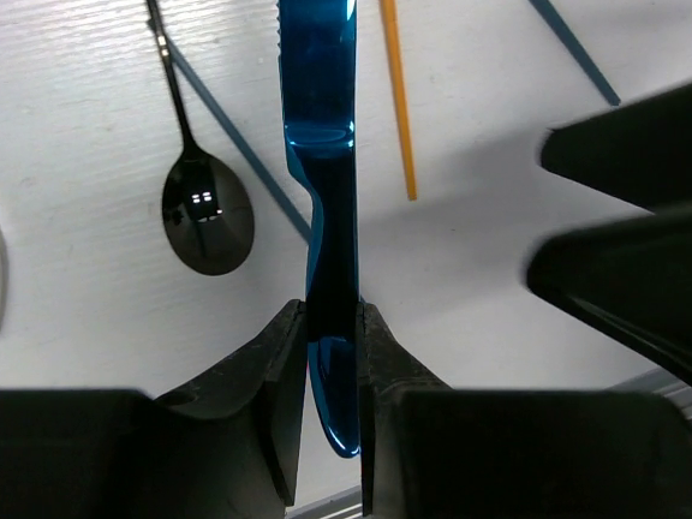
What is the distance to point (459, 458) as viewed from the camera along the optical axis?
3.1 cm

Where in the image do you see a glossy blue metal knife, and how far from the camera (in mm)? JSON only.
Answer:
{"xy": [321, 123], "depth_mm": 125}

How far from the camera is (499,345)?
11.65 inches

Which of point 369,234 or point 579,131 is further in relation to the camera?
point 369,234

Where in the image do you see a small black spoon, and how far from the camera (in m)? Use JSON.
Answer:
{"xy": [204, 213], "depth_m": 0.202}

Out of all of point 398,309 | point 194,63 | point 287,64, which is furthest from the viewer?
point 398,309

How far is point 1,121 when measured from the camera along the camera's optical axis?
186 mm

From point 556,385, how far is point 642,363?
0.074 meters

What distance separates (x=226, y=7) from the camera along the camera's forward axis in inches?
7.68

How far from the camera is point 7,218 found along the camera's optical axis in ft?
0.649

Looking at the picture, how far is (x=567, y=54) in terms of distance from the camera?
24.4 cm

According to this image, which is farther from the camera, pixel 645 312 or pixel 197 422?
pixel 645 312

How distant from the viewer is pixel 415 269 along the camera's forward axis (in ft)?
0.856

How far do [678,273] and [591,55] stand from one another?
214 mm

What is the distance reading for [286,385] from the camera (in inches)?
3.25

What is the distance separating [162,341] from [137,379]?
0.078 ft

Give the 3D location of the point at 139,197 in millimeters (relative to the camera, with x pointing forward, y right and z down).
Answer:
(210, -92, -27)

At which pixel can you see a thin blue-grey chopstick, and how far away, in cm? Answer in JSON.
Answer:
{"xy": [244, 153], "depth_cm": 21.5}

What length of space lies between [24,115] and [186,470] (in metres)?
0.201

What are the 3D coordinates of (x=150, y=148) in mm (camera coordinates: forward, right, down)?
(204, -85, -48)

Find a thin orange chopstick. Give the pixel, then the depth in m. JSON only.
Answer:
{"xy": [398, 88], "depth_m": 0.224}
